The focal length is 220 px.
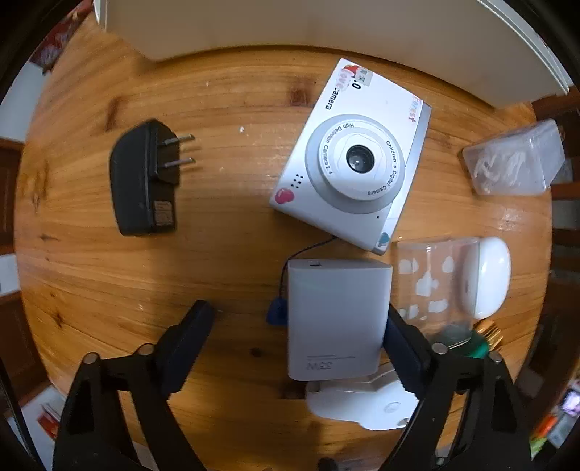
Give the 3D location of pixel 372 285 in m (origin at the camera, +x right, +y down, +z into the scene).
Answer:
(0.030, 0.016, 0.076)

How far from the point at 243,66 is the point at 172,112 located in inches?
1.86

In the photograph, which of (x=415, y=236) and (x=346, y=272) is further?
(x=415, y=236)

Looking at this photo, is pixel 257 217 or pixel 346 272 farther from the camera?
pixel 257 217

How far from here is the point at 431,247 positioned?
0.325 ft

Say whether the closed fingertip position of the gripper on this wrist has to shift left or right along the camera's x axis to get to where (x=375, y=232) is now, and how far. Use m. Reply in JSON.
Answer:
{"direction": "right", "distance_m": 0.036}

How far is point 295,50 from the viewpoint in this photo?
93 millimetres

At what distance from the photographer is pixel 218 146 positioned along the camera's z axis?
98mm

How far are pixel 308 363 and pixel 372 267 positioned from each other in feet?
0.147

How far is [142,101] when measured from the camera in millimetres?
95

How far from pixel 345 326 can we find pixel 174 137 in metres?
0.114

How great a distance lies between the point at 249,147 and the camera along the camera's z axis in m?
0.098

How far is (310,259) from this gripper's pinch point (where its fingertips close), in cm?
4.4

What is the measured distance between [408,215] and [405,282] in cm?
3.5

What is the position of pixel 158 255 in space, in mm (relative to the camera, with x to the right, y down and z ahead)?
(-69, 7, 102)

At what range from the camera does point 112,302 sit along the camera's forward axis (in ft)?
0.340

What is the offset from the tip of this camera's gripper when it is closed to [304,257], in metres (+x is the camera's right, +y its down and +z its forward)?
(0.007, -0.028, -0.028)

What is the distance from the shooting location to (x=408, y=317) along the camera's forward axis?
101mm

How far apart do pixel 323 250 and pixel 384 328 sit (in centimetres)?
4.5

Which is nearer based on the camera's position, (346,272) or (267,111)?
(346,272)

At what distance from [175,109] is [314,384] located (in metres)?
0.165

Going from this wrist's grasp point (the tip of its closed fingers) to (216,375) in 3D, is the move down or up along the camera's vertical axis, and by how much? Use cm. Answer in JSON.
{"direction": "down", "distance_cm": 4.3}

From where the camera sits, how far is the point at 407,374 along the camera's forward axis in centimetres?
6.3

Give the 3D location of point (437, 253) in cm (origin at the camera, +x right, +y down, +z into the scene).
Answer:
(7.6, 0.6, 9.8)

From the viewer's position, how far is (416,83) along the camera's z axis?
0.313 ft
